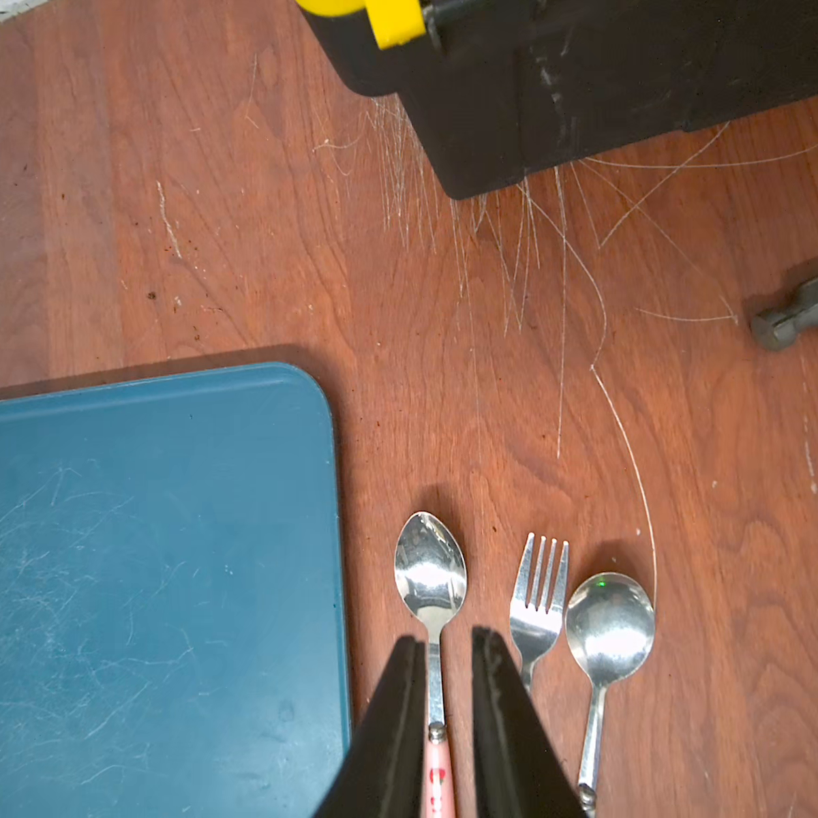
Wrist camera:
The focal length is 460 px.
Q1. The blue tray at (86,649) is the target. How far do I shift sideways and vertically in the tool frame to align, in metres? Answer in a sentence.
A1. It's 0.212 metres left and 0.145 metres down in the gripper's frame.

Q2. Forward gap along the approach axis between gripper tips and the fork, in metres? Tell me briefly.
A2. Approximately 0.087 metres.

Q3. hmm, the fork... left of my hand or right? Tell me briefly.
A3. Right, I think.

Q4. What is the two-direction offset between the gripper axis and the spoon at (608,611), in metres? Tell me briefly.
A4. Move the gripper 0.062 metres right and 0.070 metres down.

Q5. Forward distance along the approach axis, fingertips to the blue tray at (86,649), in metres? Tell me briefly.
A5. 0.111 metres from the fingertips.

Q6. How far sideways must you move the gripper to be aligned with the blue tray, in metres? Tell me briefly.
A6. Roughly 0.212 metres left.

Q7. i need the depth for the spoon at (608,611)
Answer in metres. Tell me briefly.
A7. About 0.192 metres from the camera.

